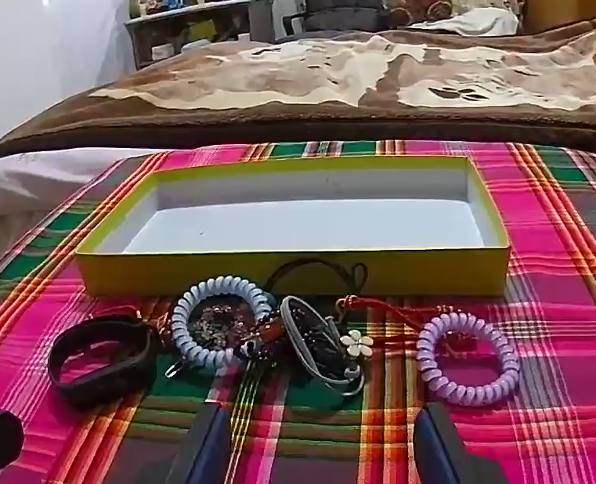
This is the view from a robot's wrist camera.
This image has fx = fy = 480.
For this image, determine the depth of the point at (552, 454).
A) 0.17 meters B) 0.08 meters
A
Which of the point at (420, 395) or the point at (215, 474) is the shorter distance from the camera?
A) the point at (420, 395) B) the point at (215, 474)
B
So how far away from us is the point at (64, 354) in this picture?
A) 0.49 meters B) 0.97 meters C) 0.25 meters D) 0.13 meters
C
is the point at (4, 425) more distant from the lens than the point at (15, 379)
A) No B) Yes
A
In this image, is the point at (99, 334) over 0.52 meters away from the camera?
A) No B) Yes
A
